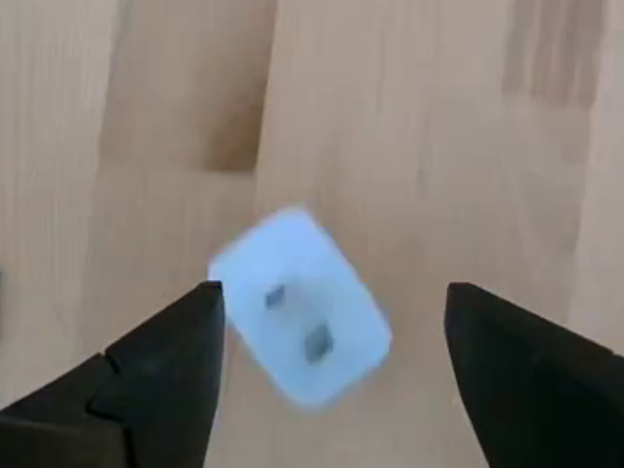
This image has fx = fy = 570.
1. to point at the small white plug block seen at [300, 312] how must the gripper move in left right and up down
To face the small white plug block seen at [300, 312] head-on, the hand should translate 0.1 inches left and 1.1 inches down.
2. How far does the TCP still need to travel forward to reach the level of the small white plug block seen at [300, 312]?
For the fingertips to be even with the small white plug block seen at [300, 312], the arm must advance 1.7 inches.
